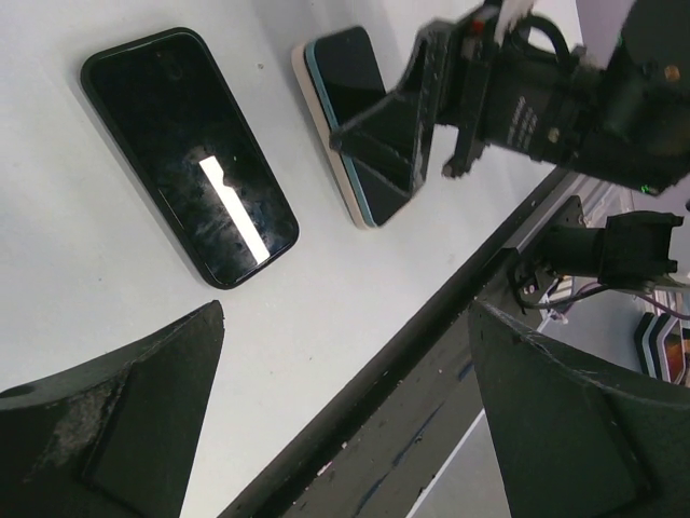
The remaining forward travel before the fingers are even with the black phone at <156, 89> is 147 mm.
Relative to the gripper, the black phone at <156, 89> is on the left.
